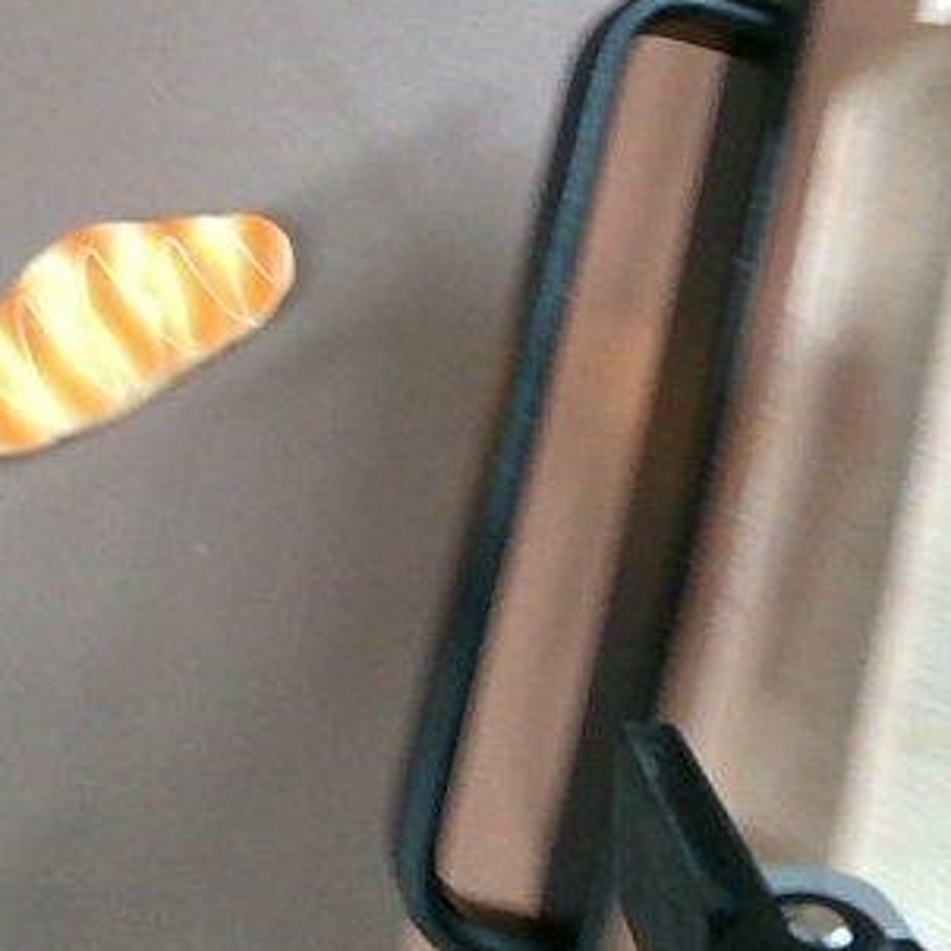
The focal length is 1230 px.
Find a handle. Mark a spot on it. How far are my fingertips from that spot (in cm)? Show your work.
Where the fingertips would meet: at (245, 692), depth ≈ 16.3 cm
Handle: at (751, 29), depth ≈ 20.7 cm
Forward = object depth - fingertip depth = 20.7 - 16.3 = 4.4 cm
Right of the fingertips ≈ 8.3 cm
Down from the fingertips ≈ -9.9 cm
Distance = √(forward² + right² + down²) = √(4.4² + 8.3² + (-9.9)²) = 13.6 cm
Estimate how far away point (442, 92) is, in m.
0.458
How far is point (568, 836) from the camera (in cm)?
20.4
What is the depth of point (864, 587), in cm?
16.8
